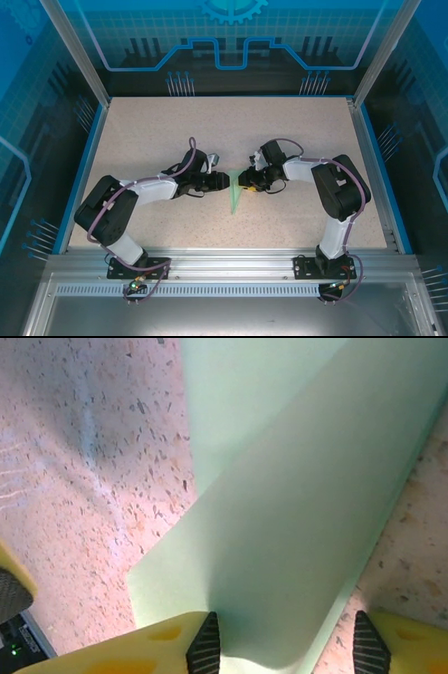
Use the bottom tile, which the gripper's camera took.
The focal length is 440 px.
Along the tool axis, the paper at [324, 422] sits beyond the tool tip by 11mm.
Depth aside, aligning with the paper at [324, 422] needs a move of 7mm right and 44mm up.
